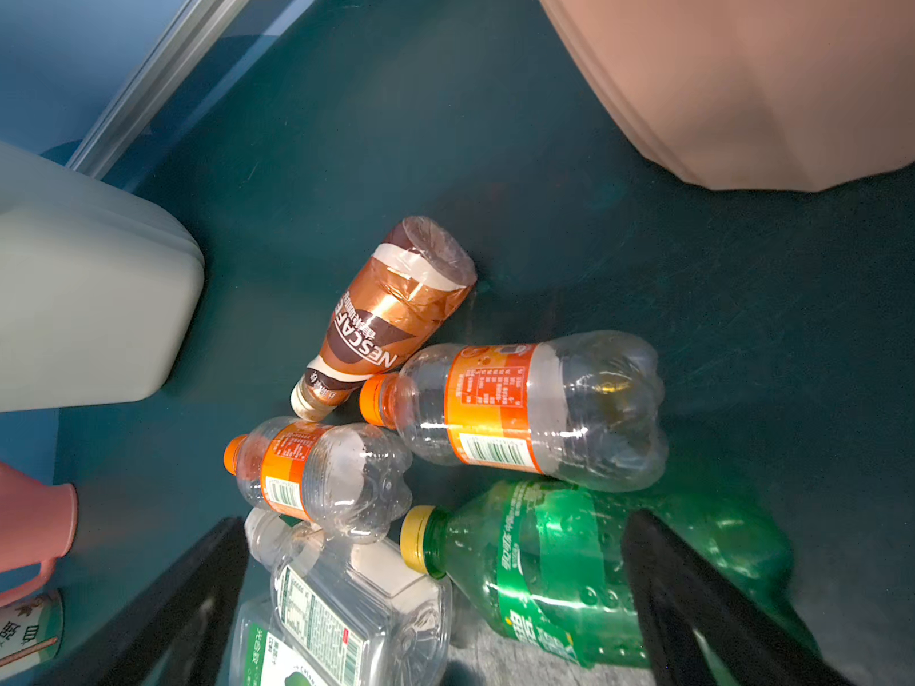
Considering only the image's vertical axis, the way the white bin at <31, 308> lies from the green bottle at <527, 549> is up.
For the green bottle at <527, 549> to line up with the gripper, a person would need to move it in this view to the left.
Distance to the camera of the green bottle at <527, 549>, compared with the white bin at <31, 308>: closer.
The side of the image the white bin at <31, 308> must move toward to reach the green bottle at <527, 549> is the right.
